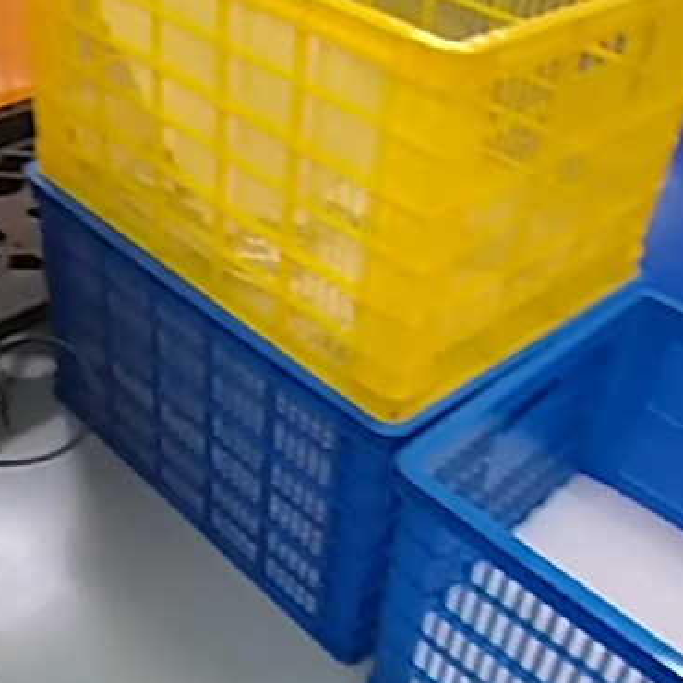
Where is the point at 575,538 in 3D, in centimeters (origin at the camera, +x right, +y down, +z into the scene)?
(29.8, 25.2, 137.1)

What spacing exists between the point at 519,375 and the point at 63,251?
649 mm

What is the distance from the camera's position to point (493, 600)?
1003 mm

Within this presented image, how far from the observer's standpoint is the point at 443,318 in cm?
104.3

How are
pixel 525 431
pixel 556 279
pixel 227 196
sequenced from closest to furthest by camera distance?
1. pixel 227 196
2. pixel 556 279
3. pixel 525 431

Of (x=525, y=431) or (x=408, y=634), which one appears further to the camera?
(x=525, y=431)

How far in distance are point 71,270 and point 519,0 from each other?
2.231 feet

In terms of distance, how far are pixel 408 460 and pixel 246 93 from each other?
0.392 m

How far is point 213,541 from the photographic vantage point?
1.413 m

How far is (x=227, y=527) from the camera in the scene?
4.533 feet

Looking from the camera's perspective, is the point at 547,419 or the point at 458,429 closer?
the point at 458,429

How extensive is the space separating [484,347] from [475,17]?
1.564 feet

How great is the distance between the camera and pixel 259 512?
1305 millimetres

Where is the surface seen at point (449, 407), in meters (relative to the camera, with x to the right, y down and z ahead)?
(0.111, 0.068, 1.094)

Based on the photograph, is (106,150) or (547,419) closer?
(106,150)

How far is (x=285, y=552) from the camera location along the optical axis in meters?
1.295

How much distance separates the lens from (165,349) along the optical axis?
4.266 feet

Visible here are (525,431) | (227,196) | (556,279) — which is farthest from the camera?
(525,431)

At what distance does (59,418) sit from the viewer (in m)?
1.619

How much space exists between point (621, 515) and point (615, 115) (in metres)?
0.526

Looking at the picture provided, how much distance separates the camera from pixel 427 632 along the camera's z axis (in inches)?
43.16

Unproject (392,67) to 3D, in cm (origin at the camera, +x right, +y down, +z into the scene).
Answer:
(4.0, -21.8, 83.4)

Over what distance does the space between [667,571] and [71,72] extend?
0.963 m
